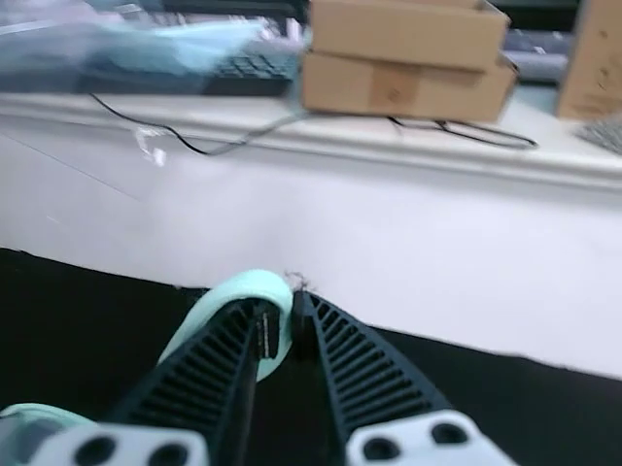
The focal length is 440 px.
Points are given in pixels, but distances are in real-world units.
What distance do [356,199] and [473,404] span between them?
0.831 ft

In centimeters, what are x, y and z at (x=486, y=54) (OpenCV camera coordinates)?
(13.0, -14.1, 34.8)

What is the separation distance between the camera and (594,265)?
444 mm

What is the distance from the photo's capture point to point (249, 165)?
451 millimetres

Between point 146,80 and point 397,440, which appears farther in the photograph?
point 146,80

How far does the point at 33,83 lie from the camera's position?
0.44m

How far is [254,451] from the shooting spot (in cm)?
42.7

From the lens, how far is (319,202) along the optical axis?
0.46m

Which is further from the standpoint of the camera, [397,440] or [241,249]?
[241,249]

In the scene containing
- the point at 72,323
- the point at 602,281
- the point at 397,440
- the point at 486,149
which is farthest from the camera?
the point at 72,323

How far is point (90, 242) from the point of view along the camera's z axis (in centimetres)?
61.5

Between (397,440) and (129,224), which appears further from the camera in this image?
(129,224)

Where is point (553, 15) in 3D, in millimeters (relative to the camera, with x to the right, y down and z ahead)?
(299, -282, 566)

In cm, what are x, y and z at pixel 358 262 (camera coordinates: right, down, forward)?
(4.2, 3.4, 49.9)

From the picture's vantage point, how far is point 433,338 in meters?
0.54

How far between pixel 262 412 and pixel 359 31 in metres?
0.38

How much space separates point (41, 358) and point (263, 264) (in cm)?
28.2

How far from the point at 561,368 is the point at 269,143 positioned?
41.6cm

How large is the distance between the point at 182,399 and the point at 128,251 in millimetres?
567

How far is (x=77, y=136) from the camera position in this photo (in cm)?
49.3

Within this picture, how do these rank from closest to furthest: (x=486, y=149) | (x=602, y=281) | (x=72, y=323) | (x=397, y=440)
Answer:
(x=397, y=440) < (x=486, y=149) < (x=602, y=281) < (x=72, y=323)

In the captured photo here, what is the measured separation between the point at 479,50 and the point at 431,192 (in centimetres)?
13.0

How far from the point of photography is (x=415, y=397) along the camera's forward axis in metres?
0.09
